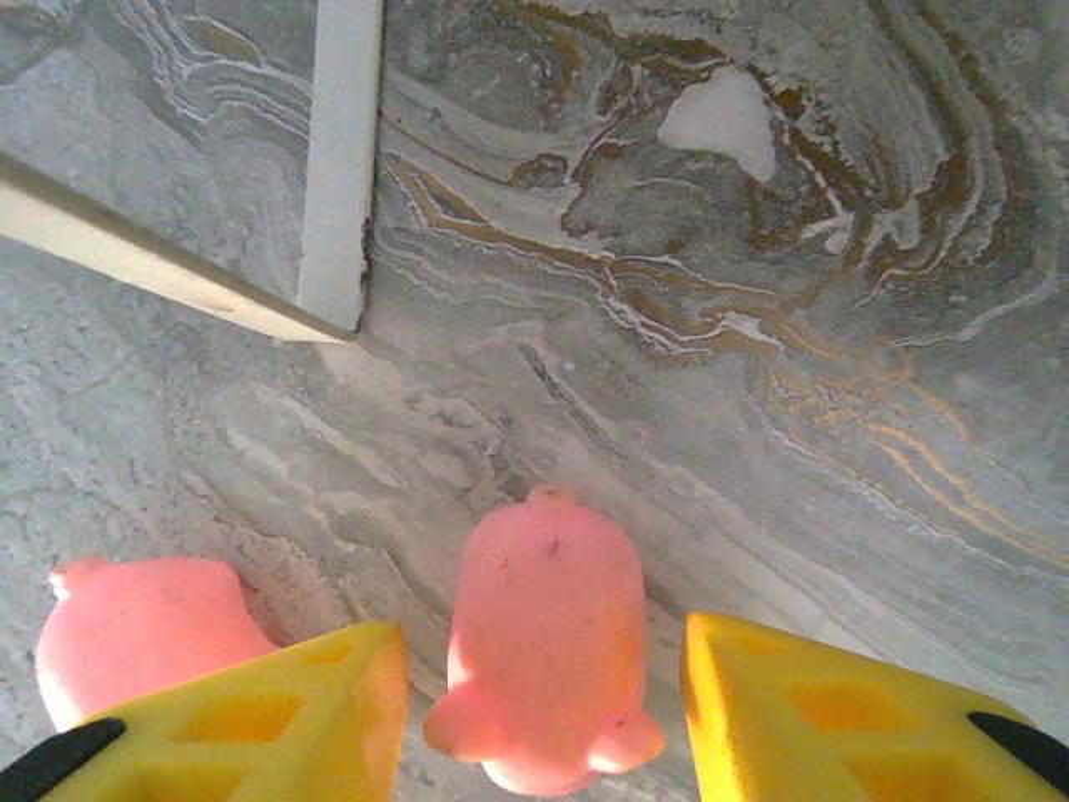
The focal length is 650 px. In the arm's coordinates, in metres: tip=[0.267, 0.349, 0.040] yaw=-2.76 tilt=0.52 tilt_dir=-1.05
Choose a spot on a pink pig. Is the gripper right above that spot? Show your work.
Pink pig: pixel (547, 652)
Spot straight below the gripper: (544, 648)
Error right in the image ≈ 0.000 m
Error up in the image ≈ 0.000 m
Image right, in the arm's axes = (cos(yaw), sin(yaw)) = (cos(-2.76), sin(-2.76)) = (-0.928, -0.372)
Image up, in the arm's axes = (-sin(yaw), cos(yaw)) = (0.372, -0.928)
Move = error right × image right + error up × image up = 0.000 × (-0.928, -0.372) + 0.000 × (0.372, -0.928) = (0.000, 0.000) m
New position = tip + move = (0.267, 0.349) + (0.000, 0.000) = (0.267, 0.349) m
Distance to move = √(0.000² + 0.000²) = 0.000 m
Lined up (within 0.02 m)? 0.000 < 0.02, so yes
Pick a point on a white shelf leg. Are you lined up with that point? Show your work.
White shelf leg: pixel (343, 151)
Spot straight below the gripper: (544, 648)
Error right in the image ≈ -0.036 m
Error up in the image ≈ 0.082 m
Image right, in the arm's axes = (cos(yaw), sin(yaw)) = (cos(-2.76), sin(-2.76)) = (-0.928, -0.372)
Image up, in the arm's axes = (-sin(yaw), cos(yaw)) = (0.372, -0.928)
Move = error right × image right + error up × image up = -0.036 × (-0.928, -0.372) + 0.082 × (0.372, -0.928) = (0.064, -0.063) m
New position = tip + move = (0.267, 0.349) + (0.064, -0.063) = (0.331, 0.286) m
Distance to move = √(0.064² + (-0.063)²) = 0.090 m
Lined up (within 0.02 m)? 0.090 ≥ 0.02, so no
